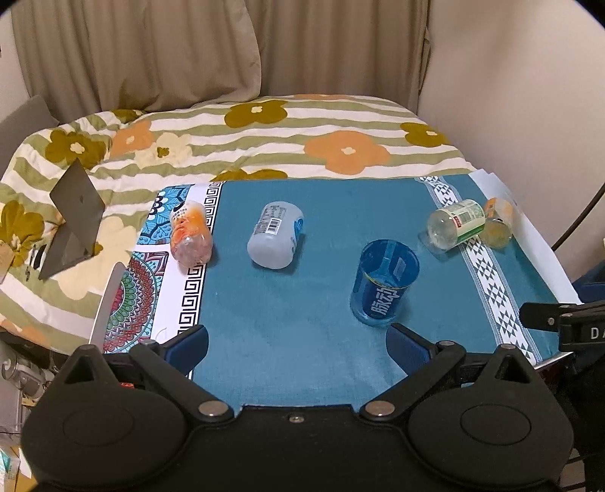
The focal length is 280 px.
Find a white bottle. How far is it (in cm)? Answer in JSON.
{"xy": [275, 235], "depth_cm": 34.1}
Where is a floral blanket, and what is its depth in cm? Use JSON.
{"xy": [303, 133], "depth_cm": 97.9}
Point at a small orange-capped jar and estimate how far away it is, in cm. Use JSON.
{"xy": [497, 223], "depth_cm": 37.3}
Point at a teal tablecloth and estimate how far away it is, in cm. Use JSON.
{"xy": [321, 212], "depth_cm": 45.3}
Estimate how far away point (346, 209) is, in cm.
45.9
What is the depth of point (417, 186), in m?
0.507
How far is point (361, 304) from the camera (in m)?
0.314
